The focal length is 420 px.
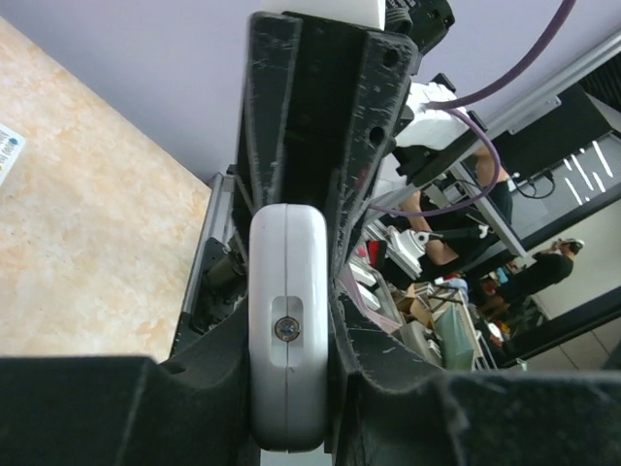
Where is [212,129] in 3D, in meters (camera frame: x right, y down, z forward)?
(-0.196, -0.205, 0.828)

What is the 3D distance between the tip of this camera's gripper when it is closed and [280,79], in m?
0.091

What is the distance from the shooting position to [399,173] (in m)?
0.565

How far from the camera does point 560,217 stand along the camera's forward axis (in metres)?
4.442

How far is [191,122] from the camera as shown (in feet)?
2.673

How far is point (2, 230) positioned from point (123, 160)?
260 millimetres

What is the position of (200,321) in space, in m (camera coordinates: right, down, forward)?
(-0.155, 0.124, 0.583)

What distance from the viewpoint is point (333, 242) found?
0.168 meters

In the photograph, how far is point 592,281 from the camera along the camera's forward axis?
14.210 feet

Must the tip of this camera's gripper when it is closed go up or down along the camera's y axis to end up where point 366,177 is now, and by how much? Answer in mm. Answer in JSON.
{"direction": "up", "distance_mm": 44}

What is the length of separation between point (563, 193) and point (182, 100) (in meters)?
4.756

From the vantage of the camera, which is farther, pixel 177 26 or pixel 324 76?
pixel 177 26

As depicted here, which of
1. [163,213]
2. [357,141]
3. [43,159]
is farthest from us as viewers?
[163,213]

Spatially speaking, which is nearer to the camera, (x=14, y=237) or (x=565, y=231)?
(x=14, y=237)

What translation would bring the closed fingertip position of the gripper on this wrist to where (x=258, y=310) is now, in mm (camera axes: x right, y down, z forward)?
(-7, -3, -61)

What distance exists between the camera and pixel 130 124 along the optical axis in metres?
0.739

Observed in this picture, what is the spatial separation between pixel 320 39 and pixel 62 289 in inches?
16.30

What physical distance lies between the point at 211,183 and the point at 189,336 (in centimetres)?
39.6

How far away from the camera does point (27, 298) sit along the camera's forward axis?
41.6 cm

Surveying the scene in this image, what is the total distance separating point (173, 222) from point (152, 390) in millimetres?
670

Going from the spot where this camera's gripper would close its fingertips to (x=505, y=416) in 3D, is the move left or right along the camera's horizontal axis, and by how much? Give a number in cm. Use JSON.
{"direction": "right", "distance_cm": 2.0}

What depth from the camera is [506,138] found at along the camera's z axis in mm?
970

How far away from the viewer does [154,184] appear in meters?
0.694

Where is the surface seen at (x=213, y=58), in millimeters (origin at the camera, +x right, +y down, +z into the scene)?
(-174, -313, 746)

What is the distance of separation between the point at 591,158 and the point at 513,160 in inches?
172.59

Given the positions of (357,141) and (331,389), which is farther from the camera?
(357,141)

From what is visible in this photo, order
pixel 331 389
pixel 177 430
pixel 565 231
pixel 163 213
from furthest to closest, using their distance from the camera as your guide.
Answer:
pixel 565 231
pixel 163 213
pixel 331 389
pixel 177 430
